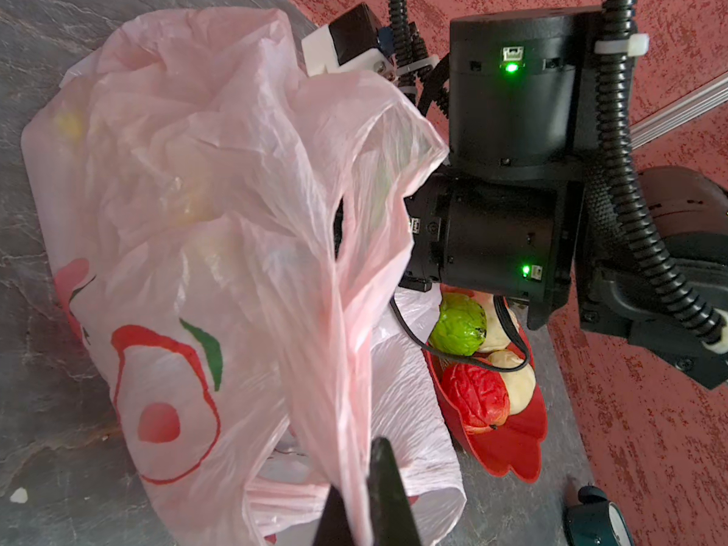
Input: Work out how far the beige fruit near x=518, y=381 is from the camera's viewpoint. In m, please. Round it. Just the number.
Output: 0.46
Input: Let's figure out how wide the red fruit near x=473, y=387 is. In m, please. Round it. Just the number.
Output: 0.06
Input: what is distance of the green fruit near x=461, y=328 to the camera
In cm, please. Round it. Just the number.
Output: 45
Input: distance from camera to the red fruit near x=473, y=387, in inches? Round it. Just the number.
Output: 17
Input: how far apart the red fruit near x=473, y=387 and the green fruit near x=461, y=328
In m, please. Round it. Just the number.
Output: 0.06
